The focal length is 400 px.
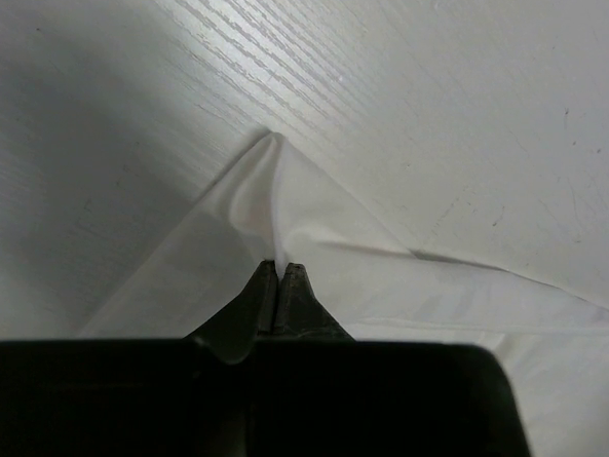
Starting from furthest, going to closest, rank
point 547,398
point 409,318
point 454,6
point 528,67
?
point 547,398 → point 409,318 → point 528,67 → point 454,6

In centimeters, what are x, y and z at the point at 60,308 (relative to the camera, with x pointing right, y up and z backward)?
(-8.9, -2.9, -14.5)

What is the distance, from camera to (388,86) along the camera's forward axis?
152 millimetres

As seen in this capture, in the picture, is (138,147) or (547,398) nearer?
(138,147)

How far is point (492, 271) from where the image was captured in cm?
21.5

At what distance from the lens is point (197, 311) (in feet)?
0.542

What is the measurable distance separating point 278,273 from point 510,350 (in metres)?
0.195

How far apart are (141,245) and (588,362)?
319 mm

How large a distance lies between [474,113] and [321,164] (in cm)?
7.1

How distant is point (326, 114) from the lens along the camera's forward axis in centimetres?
14.8

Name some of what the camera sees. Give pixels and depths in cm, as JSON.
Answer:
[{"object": "white wood-grain table", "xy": [440, 79], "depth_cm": 15.8}]

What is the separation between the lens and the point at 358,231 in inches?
6.89

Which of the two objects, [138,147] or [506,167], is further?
[506,167]

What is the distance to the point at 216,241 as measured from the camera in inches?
6.09

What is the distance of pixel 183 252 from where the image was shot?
0.152 m

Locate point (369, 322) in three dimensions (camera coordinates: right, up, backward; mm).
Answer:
(32, -47, -202)

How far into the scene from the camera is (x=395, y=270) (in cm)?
19.2
